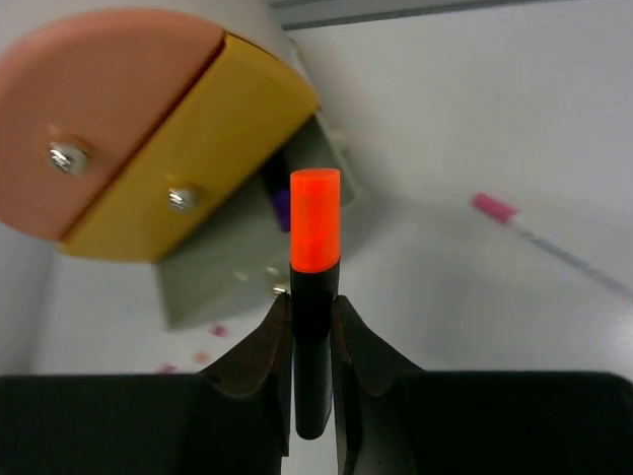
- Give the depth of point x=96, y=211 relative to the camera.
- 281 mm.
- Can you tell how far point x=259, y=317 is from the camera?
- 416 mm.
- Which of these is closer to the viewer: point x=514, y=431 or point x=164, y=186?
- Point x=514, y=431.
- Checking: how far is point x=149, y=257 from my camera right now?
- 353 mm.
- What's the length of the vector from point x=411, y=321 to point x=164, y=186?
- 212 mm.
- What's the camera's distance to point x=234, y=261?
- 387 mm.
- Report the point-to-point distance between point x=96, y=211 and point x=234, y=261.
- 136 mm.
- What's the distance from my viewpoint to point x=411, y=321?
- 316 mm.
